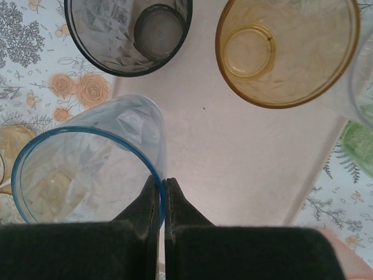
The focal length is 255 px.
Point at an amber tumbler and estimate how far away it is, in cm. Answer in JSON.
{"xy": [289, 47], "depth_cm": 27.5}
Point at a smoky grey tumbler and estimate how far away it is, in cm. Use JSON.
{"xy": [128, 31], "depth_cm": 28.8}
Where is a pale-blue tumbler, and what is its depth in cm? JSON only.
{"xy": [89, 170], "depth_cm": 18.9}
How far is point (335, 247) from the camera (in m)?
0.297
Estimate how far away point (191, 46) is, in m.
0.289
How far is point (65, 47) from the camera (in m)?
0.312
